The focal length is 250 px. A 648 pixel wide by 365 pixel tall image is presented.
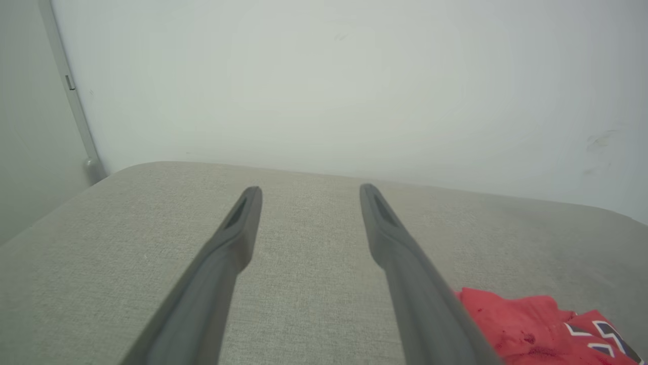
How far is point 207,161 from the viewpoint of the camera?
718 millimetres

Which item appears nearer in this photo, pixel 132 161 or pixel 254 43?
pixel 254 43

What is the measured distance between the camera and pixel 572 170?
67.2 cm

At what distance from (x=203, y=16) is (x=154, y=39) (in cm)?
13.7

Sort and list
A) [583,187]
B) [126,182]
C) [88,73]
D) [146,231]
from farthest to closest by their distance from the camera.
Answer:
[583,187], [88,73], [126,182], [146,231]

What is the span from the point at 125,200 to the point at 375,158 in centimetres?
55.0

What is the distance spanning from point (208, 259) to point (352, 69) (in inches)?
23.23

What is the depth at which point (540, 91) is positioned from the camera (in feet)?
1.922

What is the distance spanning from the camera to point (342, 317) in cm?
23.4

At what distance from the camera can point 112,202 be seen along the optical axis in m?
0.362

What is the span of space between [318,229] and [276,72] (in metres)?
0.422

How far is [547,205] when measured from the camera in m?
0.485

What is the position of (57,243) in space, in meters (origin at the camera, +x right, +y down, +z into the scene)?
(-0.318, 0.084, 0.283)

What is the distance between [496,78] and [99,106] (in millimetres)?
1027

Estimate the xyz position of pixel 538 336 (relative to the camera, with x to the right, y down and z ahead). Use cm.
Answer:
(14.5, 10.9, 15.6)

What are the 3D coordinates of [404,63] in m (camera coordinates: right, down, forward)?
(0.191, -0.256, 0.571)

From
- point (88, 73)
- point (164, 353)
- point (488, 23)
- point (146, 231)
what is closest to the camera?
point (164, 353)

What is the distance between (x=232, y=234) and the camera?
0.249 feet

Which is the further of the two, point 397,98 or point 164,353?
point 397,98

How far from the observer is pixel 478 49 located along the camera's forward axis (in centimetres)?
55.2

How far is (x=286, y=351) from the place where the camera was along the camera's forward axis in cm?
20.4

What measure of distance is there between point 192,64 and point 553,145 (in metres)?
0.957
